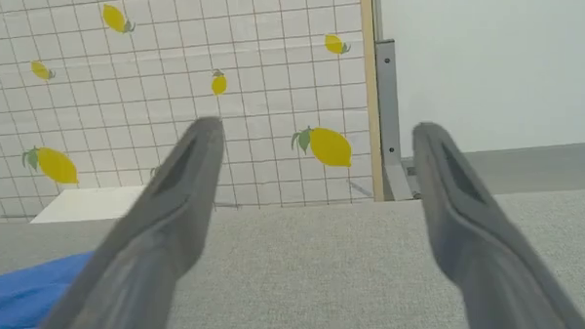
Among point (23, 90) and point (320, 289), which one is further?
point (23, 90)

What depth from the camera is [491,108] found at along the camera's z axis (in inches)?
41.61

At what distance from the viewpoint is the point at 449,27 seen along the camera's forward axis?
983mm

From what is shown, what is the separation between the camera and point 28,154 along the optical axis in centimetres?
103.8

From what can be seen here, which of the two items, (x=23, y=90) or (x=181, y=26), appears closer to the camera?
(x=181, y=26)

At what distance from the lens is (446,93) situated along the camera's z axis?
1050 millimetres

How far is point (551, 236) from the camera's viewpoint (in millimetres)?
389

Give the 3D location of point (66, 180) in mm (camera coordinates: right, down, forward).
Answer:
(-487, 32, 1059)

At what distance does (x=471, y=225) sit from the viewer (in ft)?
0.27

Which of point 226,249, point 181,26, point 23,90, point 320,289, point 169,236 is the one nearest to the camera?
point 169,236

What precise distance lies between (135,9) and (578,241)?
0.80 meters

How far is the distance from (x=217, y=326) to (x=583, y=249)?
0.28 metres

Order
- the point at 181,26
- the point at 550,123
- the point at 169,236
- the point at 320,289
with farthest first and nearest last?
1. the point at 550,123
2. the point at 181,26
3. the point at 320,289
4. the point at 169,236

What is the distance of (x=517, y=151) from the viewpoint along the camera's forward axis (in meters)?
1.10

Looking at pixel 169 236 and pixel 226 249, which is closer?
pixel 169 236

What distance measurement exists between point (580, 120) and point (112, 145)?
1.01m

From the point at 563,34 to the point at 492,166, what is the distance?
330 millimetres

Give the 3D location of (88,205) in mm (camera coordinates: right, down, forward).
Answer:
(-413, 81, 1001)

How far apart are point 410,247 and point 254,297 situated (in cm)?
13.0

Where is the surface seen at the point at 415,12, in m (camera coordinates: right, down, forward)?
(0.261, -0.319, 0.974)

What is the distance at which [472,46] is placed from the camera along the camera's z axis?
1.00 metres

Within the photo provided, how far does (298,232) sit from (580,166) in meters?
0.93

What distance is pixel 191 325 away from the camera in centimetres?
34.7
